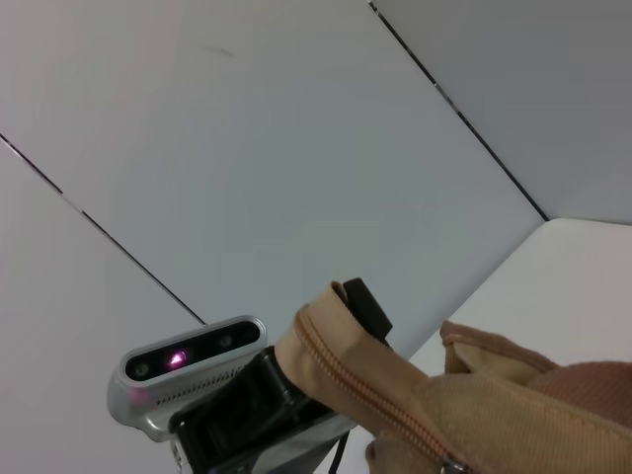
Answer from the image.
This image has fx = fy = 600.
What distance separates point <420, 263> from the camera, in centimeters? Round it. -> 77 centimetres.
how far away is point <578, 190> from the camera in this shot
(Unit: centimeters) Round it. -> 67 centimetres.
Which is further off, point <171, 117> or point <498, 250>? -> Point <498, 250>.
